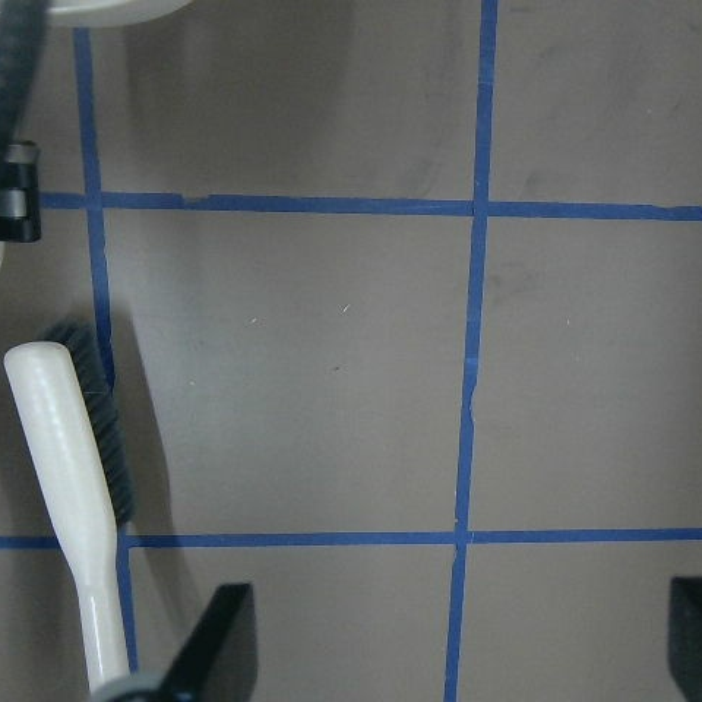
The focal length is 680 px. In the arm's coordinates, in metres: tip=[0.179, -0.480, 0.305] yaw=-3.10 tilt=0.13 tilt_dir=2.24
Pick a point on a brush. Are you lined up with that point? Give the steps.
Brush: at (60, 388)
Spot straight below the gripper: (394, 349)
Error right in the picture ≈ -0.196 m
Error up in the picture ≈ -0.006 m
Picture right, in the arm's axes = (cos(yaw), sin(yaw)) = (cos(-3.10), sin(-3.10)) = (-0.999, -0.042)
Picture up, in the arm's axes = (-sin(yaw), cos(yaw)) = (0.042, -0.999)
Move = error right × picture right + error up × picture up = -0.196 × (-0.999, -0.042) + (-0.006) × (0.042, -0.999) = (0.196, 0.014) m
Goal = tip + move = (0.179, -0.480) + (0.196, 0.014) = (0.375, -0.466) m
Length of the move = √(0.196² + 0.014²) = 0.196 m
Lined up (within 0.02 m)? 0.196 ≥ 0.02, so no
